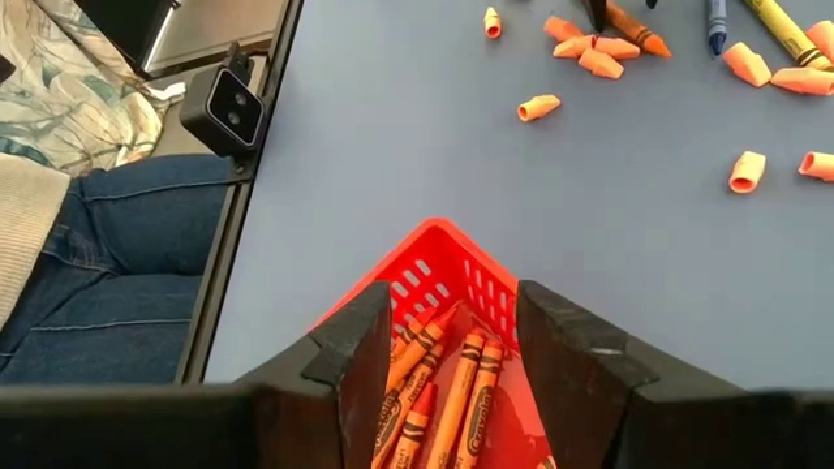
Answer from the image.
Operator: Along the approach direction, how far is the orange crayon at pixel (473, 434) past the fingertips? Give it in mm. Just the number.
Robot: 42
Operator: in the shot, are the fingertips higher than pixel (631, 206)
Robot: no
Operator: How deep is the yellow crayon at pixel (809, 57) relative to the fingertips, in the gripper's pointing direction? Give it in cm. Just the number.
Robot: 13.2
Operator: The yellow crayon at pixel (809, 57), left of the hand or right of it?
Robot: right
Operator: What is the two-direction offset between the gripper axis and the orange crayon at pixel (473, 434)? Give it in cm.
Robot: right 1.4, down 8.7
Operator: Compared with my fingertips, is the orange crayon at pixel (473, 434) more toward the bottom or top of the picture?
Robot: bottom
